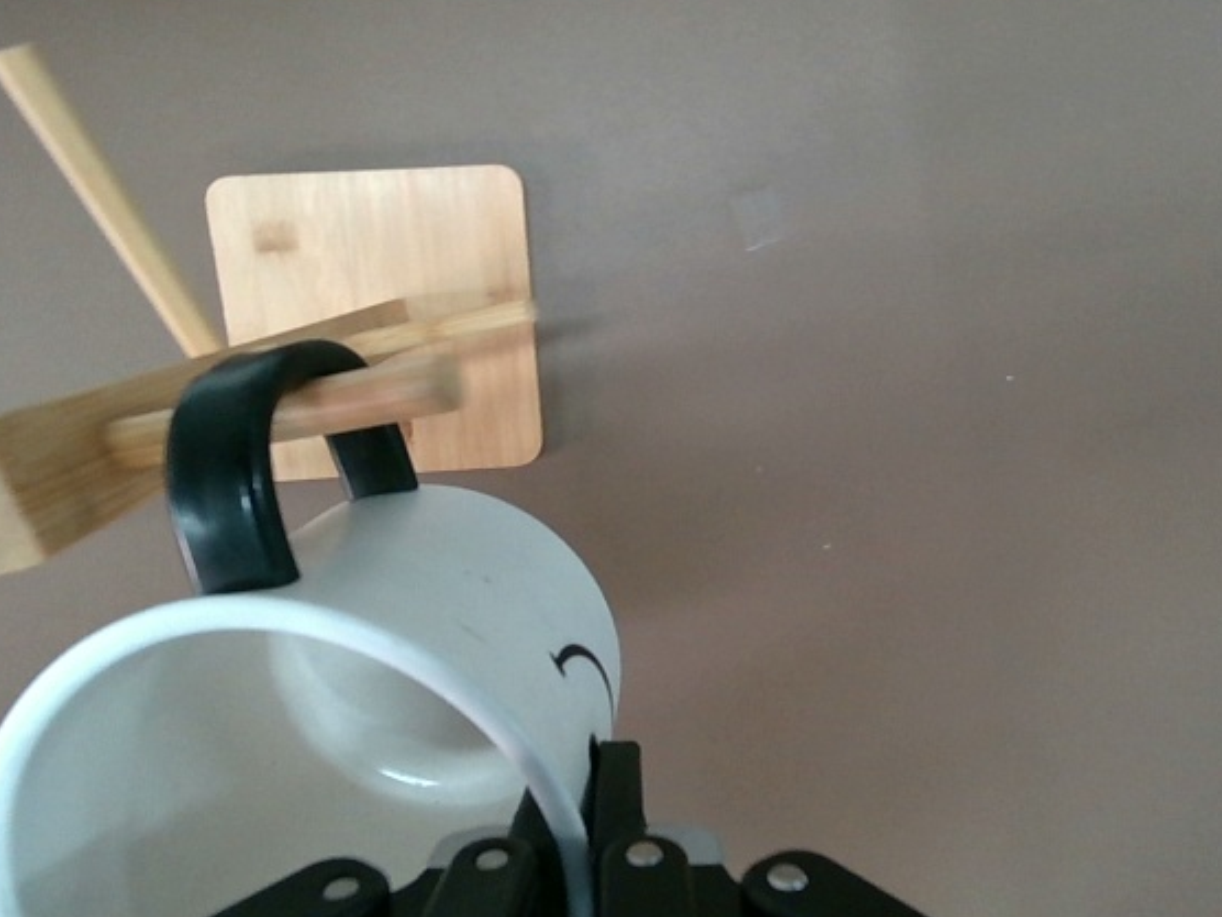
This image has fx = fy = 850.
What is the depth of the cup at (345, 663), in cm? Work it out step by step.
Real size ≈ 10.2 cm
Edge pixels: (52, 666), (619, 661)
Size in pixels = √((619 - 52)² + (666 - 661)²) = 567 px
Depth = focal length · real size / size in pixels = 850 · 10.2 / 567 = 15.3 cm
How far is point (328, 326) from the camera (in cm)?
34.6
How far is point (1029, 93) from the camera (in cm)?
45.6
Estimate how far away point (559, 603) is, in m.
0.170
